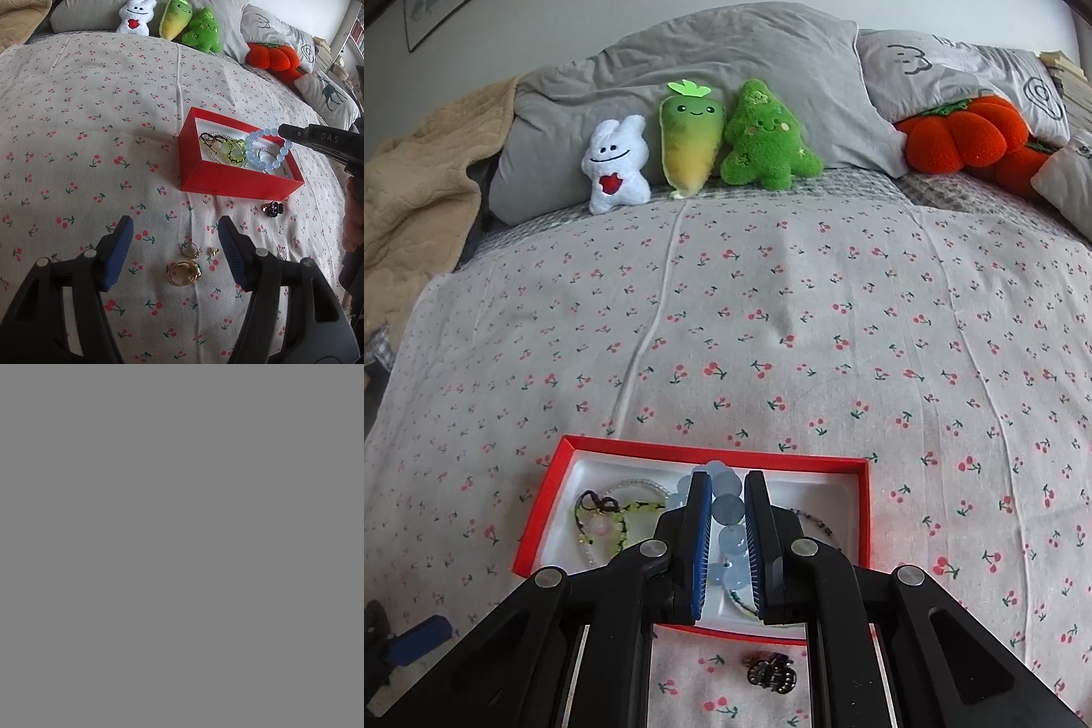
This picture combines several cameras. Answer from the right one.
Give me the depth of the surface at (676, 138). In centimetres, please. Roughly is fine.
46 cm
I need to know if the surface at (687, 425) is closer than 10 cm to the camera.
no
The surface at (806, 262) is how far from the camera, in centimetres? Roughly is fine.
33 cm
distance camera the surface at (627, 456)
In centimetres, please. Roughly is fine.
19 cm
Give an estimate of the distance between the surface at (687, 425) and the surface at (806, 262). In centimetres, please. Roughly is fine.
20 cm
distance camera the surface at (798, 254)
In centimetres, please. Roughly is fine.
33 cm
